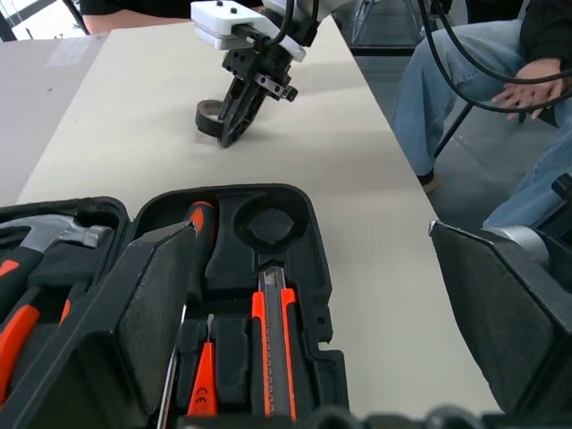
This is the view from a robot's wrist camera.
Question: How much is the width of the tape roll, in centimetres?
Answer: 2.3 cm

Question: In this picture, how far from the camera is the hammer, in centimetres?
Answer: 27.7 cm

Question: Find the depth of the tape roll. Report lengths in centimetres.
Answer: 35.4 cm

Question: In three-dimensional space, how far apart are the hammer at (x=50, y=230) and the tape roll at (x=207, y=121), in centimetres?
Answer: 17.1 cm

